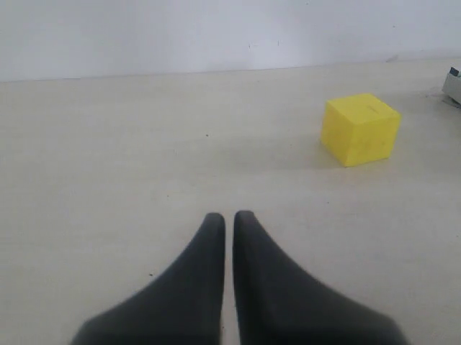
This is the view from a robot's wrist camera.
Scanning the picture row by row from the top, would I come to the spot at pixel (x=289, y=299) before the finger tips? no
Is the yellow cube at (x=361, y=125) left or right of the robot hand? right
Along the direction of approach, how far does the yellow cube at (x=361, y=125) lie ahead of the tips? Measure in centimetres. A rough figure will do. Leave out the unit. 26
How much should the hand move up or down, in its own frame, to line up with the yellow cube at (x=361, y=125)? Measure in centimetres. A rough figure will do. 3 down
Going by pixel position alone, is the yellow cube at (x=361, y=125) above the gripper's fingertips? yes
